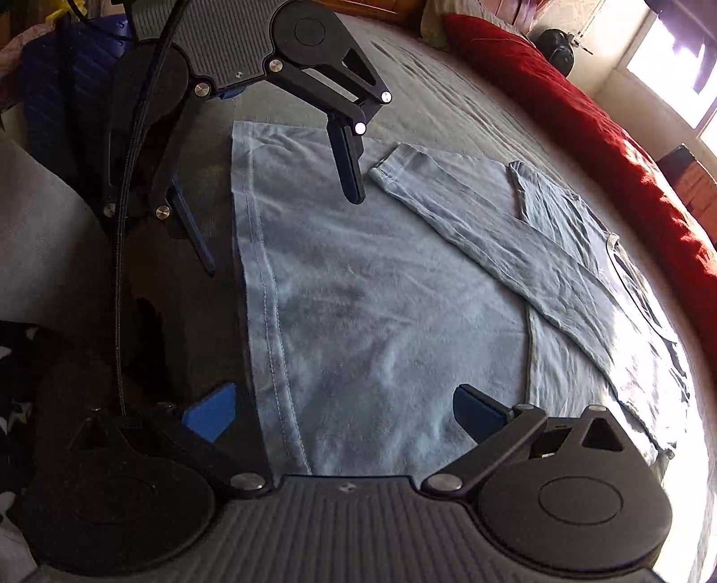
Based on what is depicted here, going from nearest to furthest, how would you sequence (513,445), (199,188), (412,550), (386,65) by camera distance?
(412,550) < (513,445) < (199,188) < (386,65)

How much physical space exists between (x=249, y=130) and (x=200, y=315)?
0.168 metres

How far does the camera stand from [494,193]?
0.990 ft

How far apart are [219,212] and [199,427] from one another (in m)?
0.145

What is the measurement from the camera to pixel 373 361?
16.6 cm

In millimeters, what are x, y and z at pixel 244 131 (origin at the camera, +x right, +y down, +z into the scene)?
(-84, -144, 237)

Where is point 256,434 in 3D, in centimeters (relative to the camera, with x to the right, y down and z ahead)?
(-4.1, 5.7, 14.0)

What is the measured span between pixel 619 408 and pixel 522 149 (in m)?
0.451

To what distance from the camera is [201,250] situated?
162 millimetres

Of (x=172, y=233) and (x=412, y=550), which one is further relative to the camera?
(x=172, y=233)

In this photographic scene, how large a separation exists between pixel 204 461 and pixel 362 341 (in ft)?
0.374

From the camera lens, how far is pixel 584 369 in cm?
20.4

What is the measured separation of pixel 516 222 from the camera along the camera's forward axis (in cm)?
28.0

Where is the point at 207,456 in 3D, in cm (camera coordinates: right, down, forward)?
(-3.2, 3.4, 6.7)

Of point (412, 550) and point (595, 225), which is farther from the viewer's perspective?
point (595, 225)

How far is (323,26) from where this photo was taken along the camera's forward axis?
0.130 meters

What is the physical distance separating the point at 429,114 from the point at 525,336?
13.31 inches

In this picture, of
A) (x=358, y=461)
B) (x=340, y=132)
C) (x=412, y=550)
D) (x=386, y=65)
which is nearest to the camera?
(x=412, y=550)

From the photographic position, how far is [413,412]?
15.7 cm

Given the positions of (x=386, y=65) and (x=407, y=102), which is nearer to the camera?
(x=407, y=102)

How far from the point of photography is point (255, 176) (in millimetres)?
218

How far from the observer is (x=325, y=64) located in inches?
5.62

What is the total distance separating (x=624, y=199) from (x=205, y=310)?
80.2 centimetres
